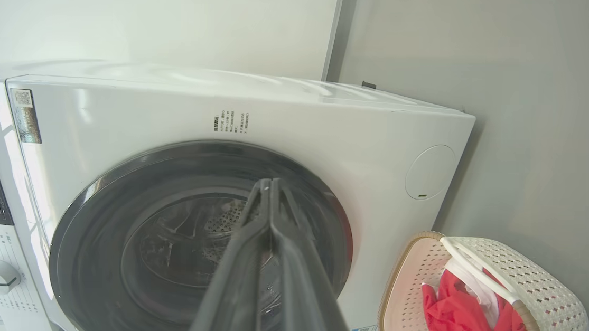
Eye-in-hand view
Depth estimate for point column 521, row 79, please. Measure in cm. Around 45.0 centimeters.
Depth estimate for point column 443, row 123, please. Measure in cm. Around 48.5 centimeters.
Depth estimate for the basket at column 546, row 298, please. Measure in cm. Around 33.4 centimeters.
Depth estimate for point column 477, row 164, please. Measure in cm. Around 51.5 centimeters.
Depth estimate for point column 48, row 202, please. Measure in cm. Around 35.7 centimeters.
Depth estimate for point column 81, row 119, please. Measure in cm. Around 33.4 centimeters.
